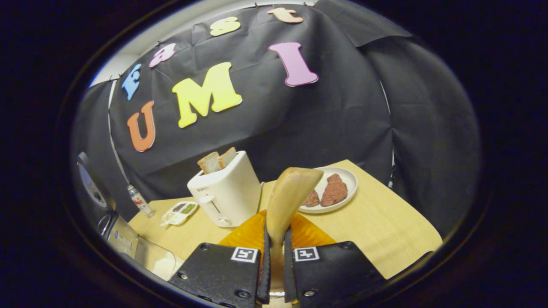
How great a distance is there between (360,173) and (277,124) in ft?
1.25

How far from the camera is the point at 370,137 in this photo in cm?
55.6

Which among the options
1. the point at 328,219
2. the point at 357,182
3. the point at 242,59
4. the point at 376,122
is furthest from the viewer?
the point at 376,122

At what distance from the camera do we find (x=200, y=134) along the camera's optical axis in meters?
0.56

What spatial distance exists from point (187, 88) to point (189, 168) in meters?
0.46

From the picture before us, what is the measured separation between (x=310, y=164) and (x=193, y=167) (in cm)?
56.8

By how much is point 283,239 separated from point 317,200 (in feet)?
0.78

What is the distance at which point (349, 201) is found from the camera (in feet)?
0.88

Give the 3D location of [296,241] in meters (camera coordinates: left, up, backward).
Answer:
(-0.016, -0.067, -0.078)

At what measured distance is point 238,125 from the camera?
0.55 metres

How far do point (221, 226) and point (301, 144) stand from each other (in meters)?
0.47

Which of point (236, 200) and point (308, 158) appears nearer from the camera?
point (236, 200)

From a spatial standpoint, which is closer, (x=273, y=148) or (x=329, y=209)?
(x=329, y=209)

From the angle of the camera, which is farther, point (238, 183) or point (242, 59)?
point (242, 59)

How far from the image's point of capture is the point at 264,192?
0.44m

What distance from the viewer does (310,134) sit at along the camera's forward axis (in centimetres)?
56.8

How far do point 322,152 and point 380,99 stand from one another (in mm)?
465

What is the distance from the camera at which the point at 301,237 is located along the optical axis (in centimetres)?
8.3

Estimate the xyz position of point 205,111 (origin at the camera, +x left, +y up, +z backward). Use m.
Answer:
(0.311, 0.239, -0.535)

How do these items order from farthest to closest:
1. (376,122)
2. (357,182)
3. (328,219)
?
1. (376,122)
2. (357,182)
3. (328,219)

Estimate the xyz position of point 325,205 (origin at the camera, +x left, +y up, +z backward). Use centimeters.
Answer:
(-11.7, -12.1, -27.4)

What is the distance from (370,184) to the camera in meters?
0.29

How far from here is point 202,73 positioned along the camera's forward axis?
48.0 cm
